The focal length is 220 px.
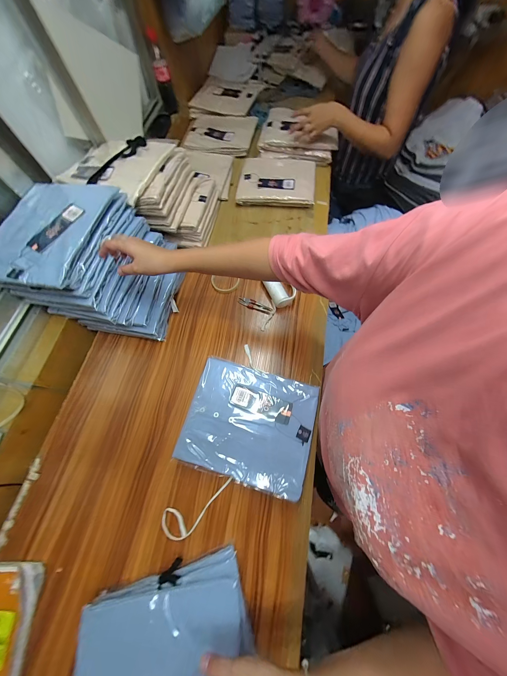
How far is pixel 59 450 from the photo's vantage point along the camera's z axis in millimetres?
499

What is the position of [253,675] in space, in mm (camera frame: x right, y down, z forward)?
(1, 396, 252)

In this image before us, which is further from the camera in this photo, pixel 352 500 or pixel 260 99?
pixel 260 99

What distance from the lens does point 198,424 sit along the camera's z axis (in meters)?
0.435

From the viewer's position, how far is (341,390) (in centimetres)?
27.4

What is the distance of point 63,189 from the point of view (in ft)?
1.521

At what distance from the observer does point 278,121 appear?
78.9 cm

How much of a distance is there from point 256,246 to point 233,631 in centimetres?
61.8

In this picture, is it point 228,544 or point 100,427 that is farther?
point 100,427

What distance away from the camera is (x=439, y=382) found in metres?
0.177

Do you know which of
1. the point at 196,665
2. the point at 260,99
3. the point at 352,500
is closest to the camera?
the point at 352,500

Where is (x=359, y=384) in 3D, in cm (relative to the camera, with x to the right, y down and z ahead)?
(12.2, 5.3, 24.7)

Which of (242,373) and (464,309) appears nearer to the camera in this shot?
(464,309)

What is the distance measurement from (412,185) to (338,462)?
149.6 cm

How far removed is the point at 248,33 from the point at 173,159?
1288 millimetres

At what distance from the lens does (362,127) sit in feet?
2.242

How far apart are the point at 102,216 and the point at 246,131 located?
30.46 inches

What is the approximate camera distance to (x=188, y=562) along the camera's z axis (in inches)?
15.78

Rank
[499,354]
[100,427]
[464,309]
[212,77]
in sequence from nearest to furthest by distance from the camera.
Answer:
[499,354] → [464,309] → [100,427] → [212,77]

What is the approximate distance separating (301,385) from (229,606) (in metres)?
0.383

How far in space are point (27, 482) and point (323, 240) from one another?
2.524 feet

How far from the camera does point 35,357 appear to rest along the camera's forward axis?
49.4 centimetres

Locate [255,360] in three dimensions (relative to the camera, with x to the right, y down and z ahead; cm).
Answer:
(0.5, 5.8, 55.7)
